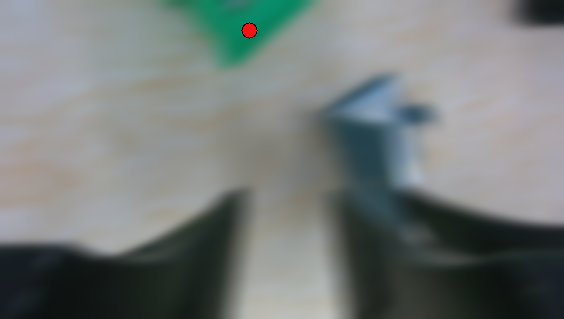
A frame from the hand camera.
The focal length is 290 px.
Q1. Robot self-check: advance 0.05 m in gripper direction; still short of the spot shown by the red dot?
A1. yes

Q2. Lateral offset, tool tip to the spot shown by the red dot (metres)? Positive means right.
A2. -0.023

